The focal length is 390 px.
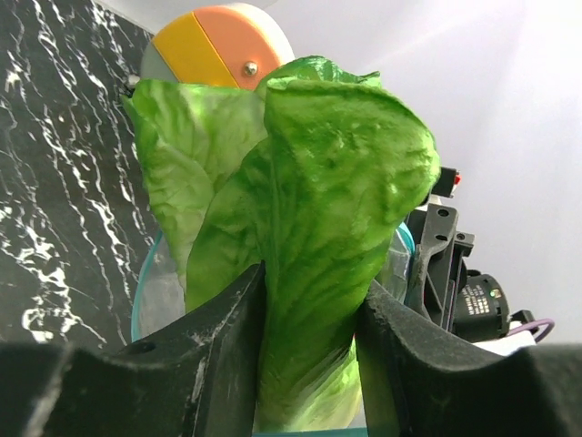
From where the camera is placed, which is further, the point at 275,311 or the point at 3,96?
the point at 3,96

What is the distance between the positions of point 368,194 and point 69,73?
61.6 cm

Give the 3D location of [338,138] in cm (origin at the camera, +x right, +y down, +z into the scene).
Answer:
(1.1, -1.8, 8.9)

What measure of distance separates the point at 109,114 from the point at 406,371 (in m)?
0.650

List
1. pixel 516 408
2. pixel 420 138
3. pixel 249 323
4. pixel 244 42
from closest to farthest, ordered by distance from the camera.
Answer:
1. pixel 516 408
2. pixel 420 138
3. pixel 249 323
4. pixel 244 42

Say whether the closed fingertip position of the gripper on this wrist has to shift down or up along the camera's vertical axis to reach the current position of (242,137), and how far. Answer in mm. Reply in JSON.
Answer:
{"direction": "up", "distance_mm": 45}

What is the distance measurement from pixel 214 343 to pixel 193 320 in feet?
0.052

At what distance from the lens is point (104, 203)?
1.728 feet

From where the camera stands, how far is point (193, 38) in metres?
0.602

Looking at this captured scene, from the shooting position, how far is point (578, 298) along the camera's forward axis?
0.699m

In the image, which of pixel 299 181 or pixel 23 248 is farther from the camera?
pixel 23 248

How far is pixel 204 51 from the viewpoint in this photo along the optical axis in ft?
1.998

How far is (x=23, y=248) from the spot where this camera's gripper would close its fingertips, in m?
0.379

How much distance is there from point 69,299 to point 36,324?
44mm

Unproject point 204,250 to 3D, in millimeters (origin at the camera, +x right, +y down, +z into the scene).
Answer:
(-28, 10, 128)

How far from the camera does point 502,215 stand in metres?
0.737

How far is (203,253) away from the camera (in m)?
0.129

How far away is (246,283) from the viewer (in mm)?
117

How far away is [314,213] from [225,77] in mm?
587

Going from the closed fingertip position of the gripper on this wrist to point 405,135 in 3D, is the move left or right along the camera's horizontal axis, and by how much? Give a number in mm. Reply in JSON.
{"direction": "right", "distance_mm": 19}

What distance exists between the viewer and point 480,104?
29.19 inches

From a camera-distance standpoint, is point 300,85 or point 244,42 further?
point 244,42

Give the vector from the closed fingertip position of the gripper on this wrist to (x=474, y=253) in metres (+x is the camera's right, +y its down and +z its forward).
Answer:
(0.360, 0.050, 0.614)

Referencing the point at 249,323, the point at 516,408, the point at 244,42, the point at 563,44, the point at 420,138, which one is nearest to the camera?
the point at 516,408

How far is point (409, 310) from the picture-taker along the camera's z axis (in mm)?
95

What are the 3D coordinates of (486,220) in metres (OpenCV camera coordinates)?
(0.383, 0.004, 0.749)

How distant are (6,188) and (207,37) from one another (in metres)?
0.346
